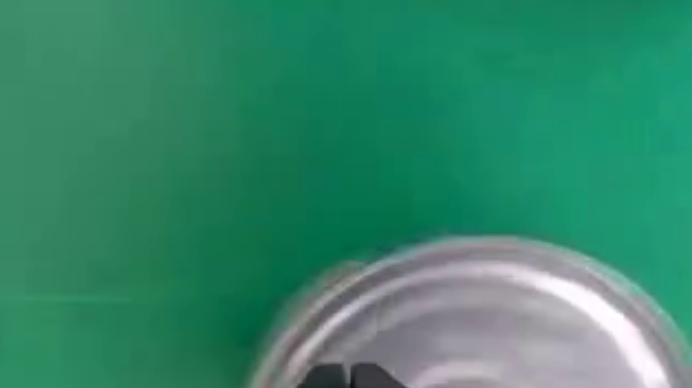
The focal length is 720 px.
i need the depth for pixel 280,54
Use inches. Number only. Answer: 5.8
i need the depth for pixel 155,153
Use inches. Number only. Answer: 5.7
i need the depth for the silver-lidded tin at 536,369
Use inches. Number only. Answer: 6.0
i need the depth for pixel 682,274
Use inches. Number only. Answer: 6.2
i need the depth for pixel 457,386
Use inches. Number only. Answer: 6.0
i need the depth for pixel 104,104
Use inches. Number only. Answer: 5.6
